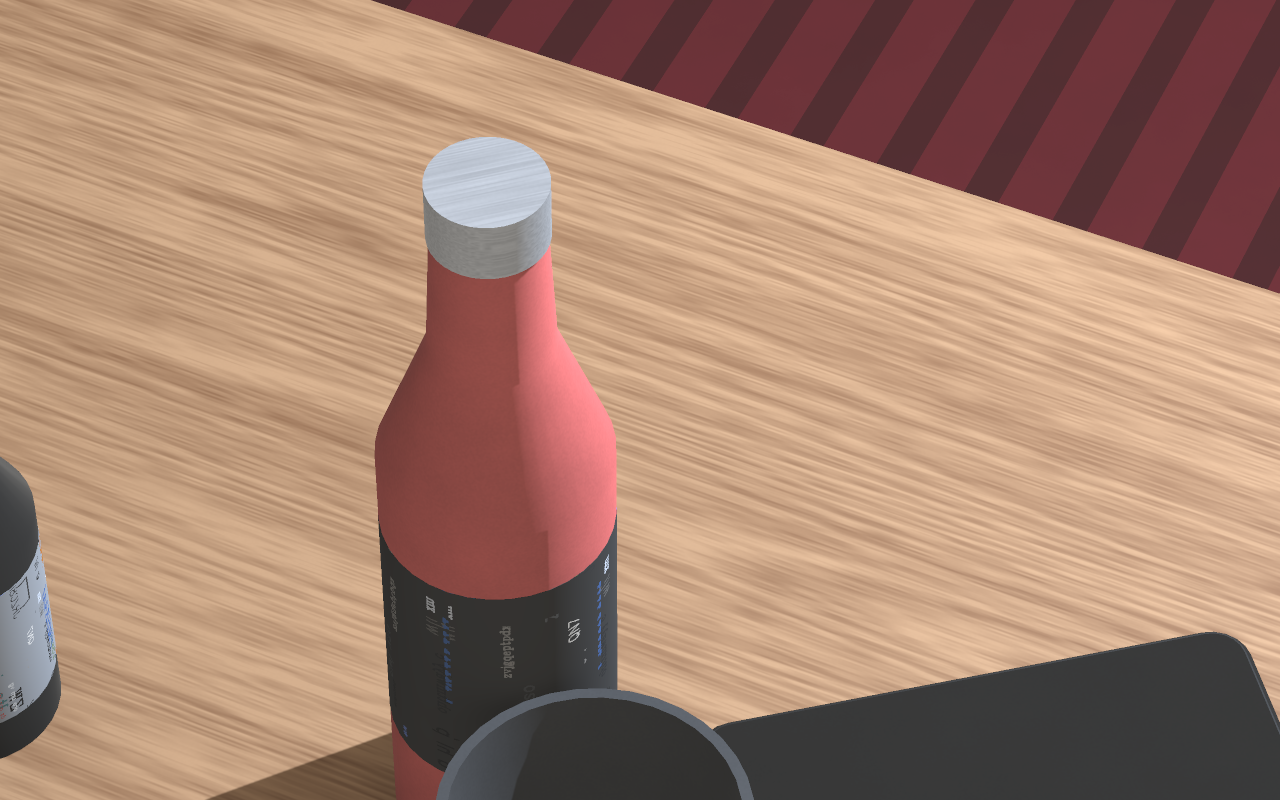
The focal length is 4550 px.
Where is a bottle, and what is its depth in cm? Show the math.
Position in the image: (491, 476)
Edge pixels: (375, 469), (615, 465)
Span in pixels = √((615 - 375)² + (469 - 465)²) = 240 px
True span ≈ 5.9 cm
Depth = focal length · true span / span in pixels = 4550 · 5.9 / 240 = 111.9 cm
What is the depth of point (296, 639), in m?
1.264
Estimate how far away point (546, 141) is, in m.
1.396
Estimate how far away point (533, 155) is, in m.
1.064
